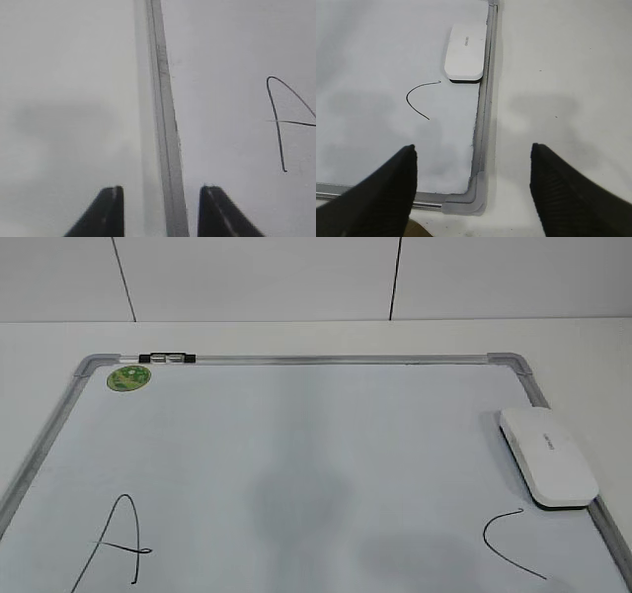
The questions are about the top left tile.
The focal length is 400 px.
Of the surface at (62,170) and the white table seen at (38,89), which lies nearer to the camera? The surface at (62,170).
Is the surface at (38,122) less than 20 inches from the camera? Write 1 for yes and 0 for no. 1
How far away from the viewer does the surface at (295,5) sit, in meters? 0.465 meters.
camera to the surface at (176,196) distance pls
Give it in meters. 0.333 meters.
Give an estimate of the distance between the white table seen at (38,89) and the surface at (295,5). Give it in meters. 0.300 meters.
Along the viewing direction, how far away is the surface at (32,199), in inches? 13.4 inches.
